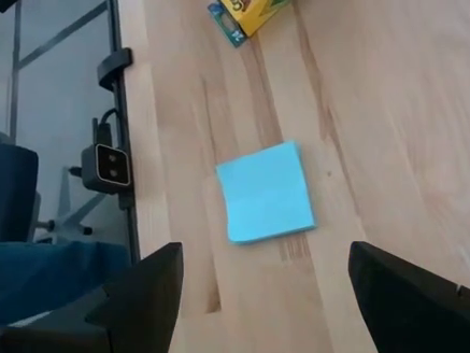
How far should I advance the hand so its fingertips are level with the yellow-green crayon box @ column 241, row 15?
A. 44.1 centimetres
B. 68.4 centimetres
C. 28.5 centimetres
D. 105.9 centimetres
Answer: C. 28.5 centimetres
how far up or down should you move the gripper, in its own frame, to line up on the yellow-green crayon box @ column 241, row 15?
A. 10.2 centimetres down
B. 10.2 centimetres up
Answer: B. 10.2 centimetres up
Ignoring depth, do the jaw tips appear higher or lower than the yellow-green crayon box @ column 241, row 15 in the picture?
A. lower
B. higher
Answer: A. lower
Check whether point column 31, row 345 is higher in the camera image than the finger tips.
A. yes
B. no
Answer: B. no
